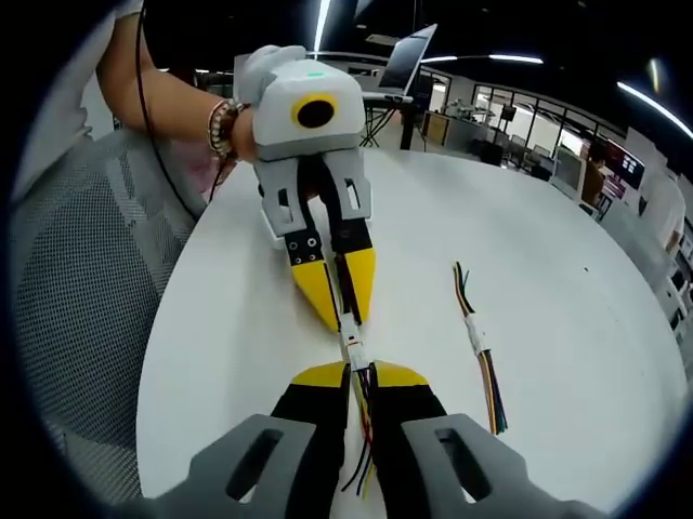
Depth of the spot at [242, 110] from the viewer? Give it in cm. Tell me briefly.

Somewhere near 16.3 cm.

Which one is closer to the lens, the spot at [336, 332] or the spot at [323, 225], in this image? Tell me briefly.

The spot at [336, 332].

what depth is the spot at [484, 222] at
Give it in cm. Tell me briefly.

Depth: 30.7 cm.

Is the spot at [373, 311] or the spot at [208, 212] the nearer one? Tell me briefly.

That's the spot at [373, 311].

What's the depth to the spot at [402, 157]? Give it in cm. Tell me briefly.

About 51.7 cm from the camera.

Estimate the distance that separates the spot at [484, 222] and the spot at [242, 110]. Give it in cm. Tell me briefly.

~34.9 cm

